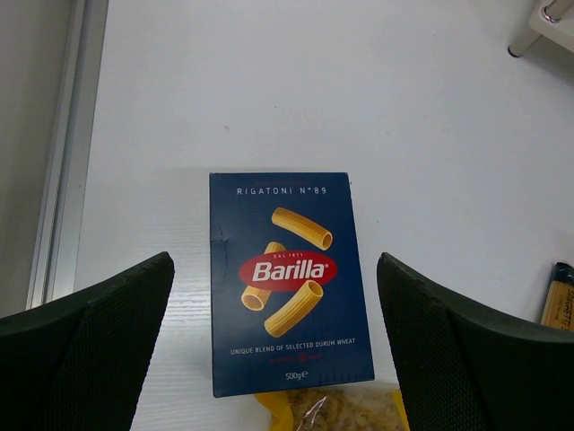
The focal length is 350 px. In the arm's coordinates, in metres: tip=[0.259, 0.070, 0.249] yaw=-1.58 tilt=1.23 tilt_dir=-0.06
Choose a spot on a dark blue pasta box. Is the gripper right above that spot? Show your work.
Dark blue pasta box: pixel (290, 329)
Spot straight below the gripper: (252, 301)
Error right in the image ≈ 0.032 m
Error up in the image ≈ -0.023 m
Image right, in the arm's axes = (cos(yaw), sin(yaw)) = (cos(-1.58), sin(-1.58)) = (-0.009, -1.000)
Image up, in the arm's axes = (-sin(yaw), cos(yaw)) = (1.000, -0.009)
Move = error right × image right + error up × image up = 0.032 × (-0.009, -1.000) + (-0.023) × (1.000, -0.009) = (-0.023, -0.032) m
Target = tip + move = (0.259, 0.070) + (-0.023, -0.032) = (0.236, 0.038) m
Length of the move = √((-0.023)² + (-0.032)²) = 0.039 m
Lined up (within 0.02 m)? 0.039 ≥ 0.02, so no
